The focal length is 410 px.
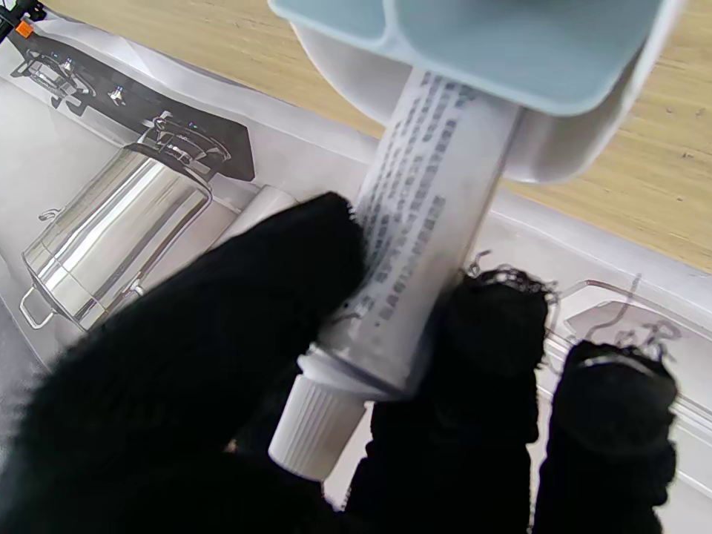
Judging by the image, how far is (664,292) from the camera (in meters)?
0.338

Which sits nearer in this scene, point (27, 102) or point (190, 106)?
point (190, 106)

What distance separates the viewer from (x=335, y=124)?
1.771ft

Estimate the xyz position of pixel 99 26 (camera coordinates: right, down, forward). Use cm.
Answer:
(-39.9, -37.5, 66.3)

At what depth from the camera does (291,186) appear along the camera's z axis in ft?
1.718

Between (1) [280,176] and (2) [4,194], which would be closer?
(1) [280,176]

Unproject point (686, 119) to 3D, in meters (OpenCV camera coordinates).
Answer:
(0.163, -0.073, 0.193)

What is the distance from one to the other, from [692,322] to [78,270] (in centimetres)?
70.9

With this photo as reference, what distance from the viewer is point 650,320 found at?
36.0 centimetres

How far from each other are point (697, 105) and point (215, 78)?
654mm

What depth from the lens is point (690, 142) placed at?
202 millimetres

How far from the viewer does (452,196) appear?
9.0cm

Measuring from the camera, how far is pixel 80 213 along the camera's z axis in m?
0.625

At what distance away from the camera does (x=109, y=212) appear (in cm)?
60.0

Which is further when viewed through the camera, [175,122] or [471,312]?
[175,122]

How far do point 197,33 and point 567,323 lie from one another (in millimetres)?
570
